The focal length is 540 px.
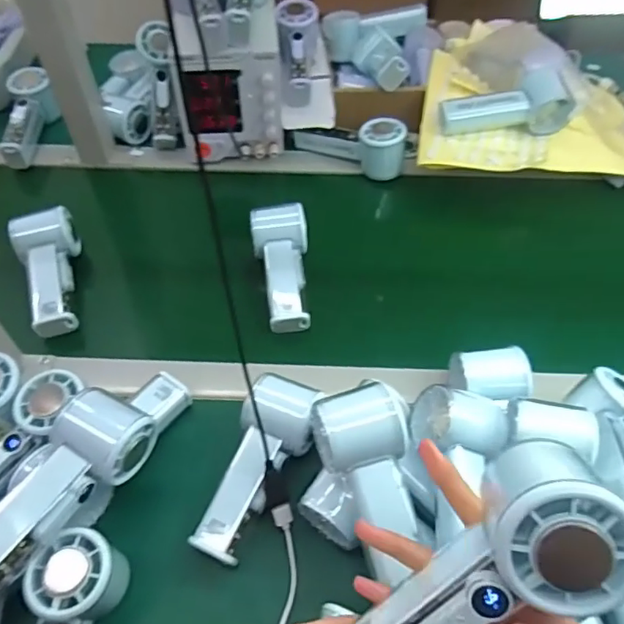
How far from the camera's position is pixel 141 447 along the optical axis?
42.1cm

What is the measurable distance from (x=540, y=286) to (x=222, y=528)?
0.594 metres

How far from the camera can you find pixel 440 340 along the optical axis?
0.887m

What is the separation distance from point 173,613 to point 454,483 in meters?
0.271

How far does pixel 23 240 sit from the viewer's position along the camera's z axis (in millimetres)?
591

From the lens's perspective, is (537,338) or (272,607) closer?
(272,607)

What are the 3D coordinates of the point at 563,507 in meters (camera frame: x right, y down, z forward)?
(0.101, 0.078, 0.218)

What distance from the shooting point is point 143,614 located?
42.5 cm

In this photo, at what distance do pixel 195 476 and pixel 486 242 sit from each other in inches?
22.59

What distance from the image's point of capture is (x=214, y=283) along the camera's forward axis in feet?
2.915

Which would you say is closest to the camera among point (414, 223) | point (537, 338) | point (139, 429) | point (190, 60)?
point (139, 429)

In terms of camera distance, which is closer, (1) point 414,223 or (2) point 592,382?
(2) point 592,382

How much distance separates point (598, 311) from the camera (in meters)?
0.744

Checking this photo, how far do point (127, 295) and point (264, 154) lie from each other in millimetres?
362

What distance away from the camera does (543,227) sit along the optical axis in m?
0.794

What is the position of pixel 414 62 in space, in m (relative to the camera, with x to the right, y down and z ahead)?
(0.152, -0.371, 0.809)

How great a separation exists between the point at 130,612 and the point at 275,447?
0.548ft

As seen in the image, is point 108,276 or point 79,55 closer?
point 79,55

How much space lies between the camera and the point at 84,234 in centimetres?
84.6

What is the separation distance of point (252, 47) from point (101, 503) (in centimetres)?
50.7

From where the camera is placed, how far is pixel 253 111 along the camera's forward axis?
2.241 ft

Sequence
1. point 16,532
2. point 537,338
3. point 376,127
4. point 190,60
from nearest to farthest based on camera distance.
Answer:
point 16,532 → point 190,60 → point 376,127 → point 537,338

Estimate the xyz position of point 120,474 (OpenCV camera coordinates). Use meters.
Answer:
(-0.144, 0.122, 0.409)
